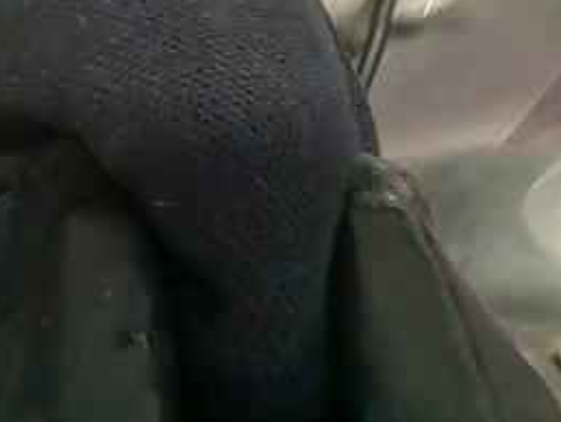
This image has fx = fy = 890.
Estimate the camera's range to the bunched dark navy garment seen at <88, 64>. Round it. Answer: 7 centimeters
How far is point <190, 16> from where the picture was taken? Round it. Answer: 7 centimeters
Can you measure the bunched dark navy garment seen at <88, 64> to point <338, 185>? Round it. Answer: 2 centimeters
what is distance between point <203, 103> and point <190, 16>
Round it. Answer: 1 centimeter
